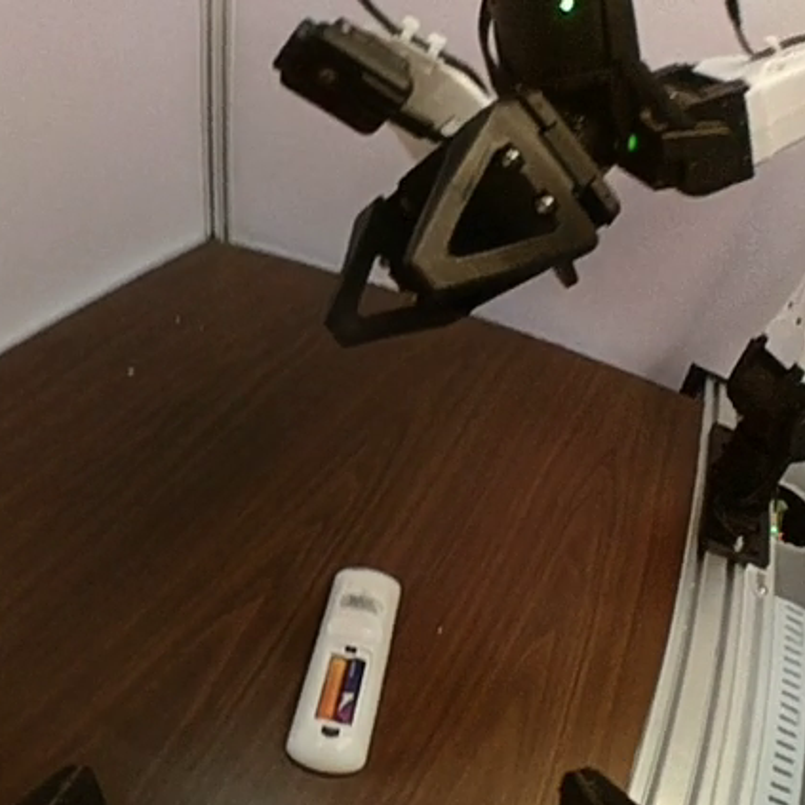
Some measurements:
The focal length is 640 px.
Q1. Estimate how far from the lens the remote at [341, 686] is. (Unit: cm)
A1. 35.9

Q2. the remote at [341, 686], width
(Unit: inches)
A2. 1.7

